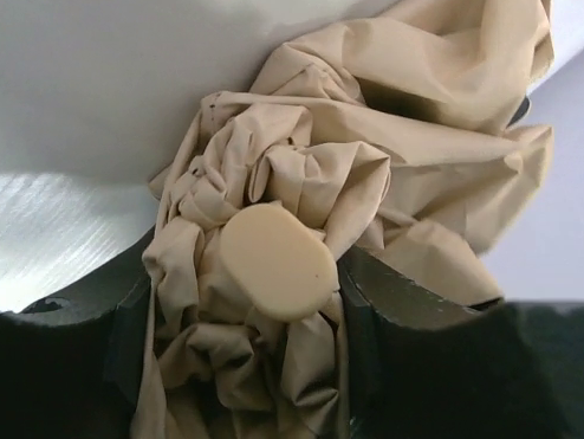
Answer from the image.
If the robot kept only the right half of the image, would the bunched beige canopy at pixel (429, 72) still be visible?
yes
Which way would a fan aimed from the bunched beige canopy at pixel (429, 72) at the pale round end cap at pixel (276, 259) push the air, right or left as seen by the camera?
left
